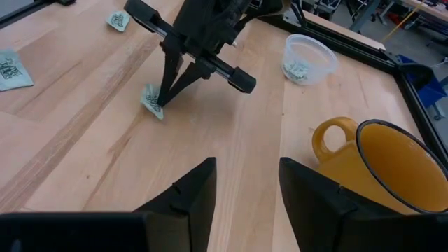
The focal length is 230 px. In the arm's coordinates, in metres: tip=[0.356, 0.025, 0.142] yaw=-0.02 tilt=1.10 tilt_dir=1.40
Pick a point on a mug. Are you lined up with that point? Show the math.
Mug: at (383, 165)
Going straight down, the gripper lands at: (195, 243)
Offset right in the picture ≈ 0.232 m
Offset up in the picture ≈ 0.097 m
Picture right, in the arm's axes = (cos(yaw), sin(yaw)) = (cos(-0.02), sin(-0.02)) = (1.000, -0.020)
Picture up, in the arm's axes = (-sin(yaw), cos(yaw)) = (0.020, 1.000)
Move = offset right × picture right + offset up × picture up = 0.232 × (1.000, -0.020) + 0.097 × (0.020, 1.000) = (0.234, 0.092) m
Target = tip + move = (0.356, 0.025) + (0.234, 0.092) = (0.590, 0.117) m
Distance to move = √(0.234² + 0.092²) = 0.251 m
Lined up (within 0.02 m)? 0.251 ≥ 0.02, so no
